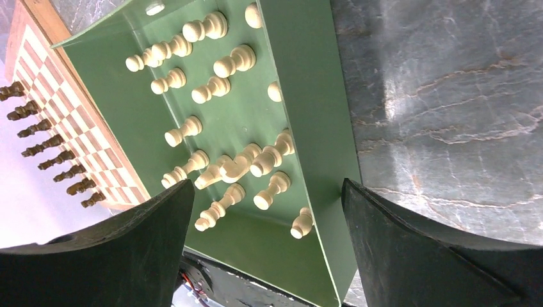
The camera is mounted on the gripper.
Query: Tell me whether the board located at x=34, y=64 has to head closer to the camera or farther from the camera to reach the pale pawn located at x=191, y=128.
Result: closer
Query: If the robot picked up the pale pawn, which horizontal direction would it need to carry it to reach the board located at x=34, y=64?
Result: left
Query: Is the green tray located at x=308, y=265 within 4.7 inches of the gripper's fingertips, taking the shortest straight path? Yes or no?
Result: yes
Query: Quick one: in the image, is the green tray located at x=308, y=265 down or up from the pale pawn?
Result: down
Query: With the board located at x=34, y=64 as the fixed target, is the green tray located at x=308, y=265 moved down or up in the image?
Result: up
